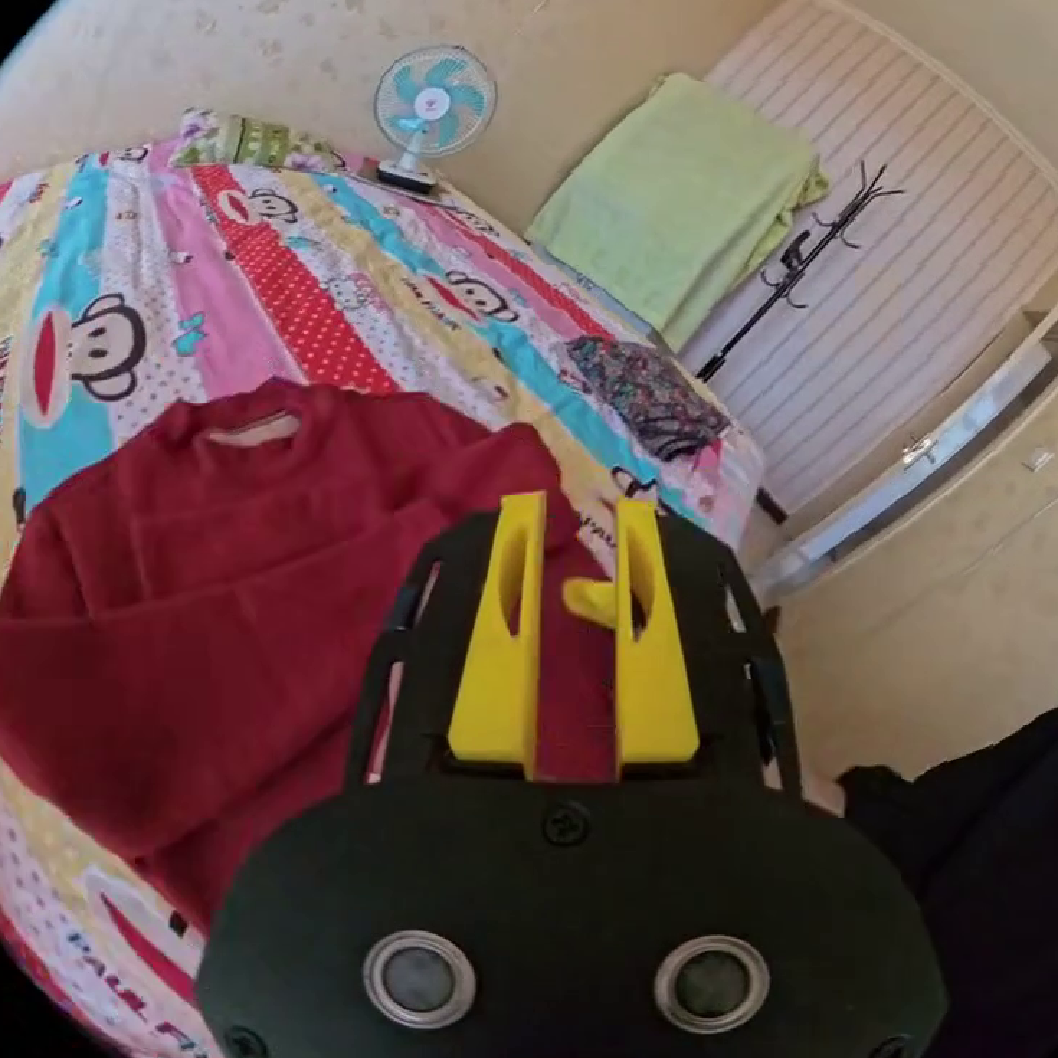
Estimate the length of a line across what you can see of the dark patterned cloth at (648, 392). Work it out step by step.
Actual size: about 36.8 cm
Opposite edges: (596, 337), (701, 448)
Size in pixels = sqrt((701 - 596)^2 + (448 - 337)^2) = 153 px
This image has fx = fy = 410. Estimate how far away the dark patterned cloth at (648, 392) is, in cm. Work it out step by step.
Depth = focal length * actual size / size in pixels = 410 * 36.8 / 153 = 98.6 cm
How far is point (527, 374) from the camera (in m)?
0.792
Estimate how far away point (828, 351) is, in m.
2.399
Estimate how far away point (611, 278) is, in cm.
225.9
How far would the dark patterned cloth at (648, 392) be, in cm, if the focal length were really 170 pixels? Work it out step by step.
Depth = focal length * actual size / size in pixels = 170 * 36.8 / 153 = 40.9 cm
